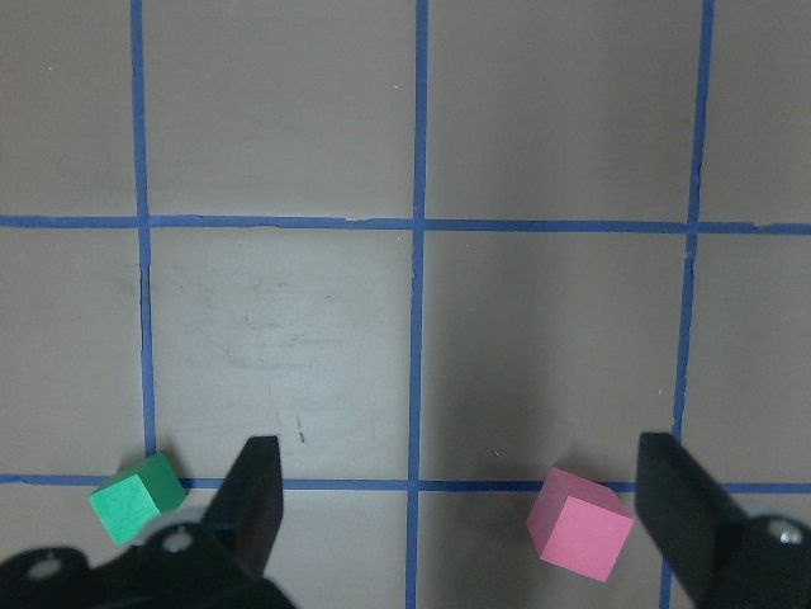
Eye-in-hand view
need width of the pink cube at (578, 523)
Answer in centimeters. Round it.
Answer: About 8 centimeters.
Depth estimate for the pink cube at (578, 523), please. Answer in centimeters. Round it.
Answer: About 48 centimeters.
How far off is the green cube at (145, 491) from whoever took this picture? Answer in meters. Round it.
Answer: About 0.48 meters.
